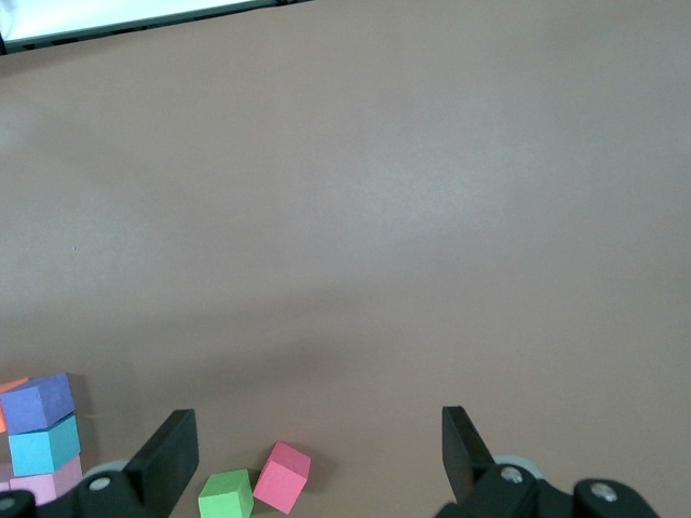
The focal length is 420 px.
How far back from the lens is the spot at pixel (205,308)? Round it. Reply in plain English. -> Maybe 64 cm.
Where along the depth axis is the spot at pixel (497,391), counting from the camera? Round it. Reply in plain English. -> Around 64 cm.
what is distance of the spot at pixel (574,145) to the camera
Round it. Reply in plain English. -> The camera is 61 cm from the spot at pixel (574,145).
How long would a straight line from the spot at pixel (497,391) to the spot at pixel (507,17) be? Round it. Reply in plain English. -> I'd say 56 cm.
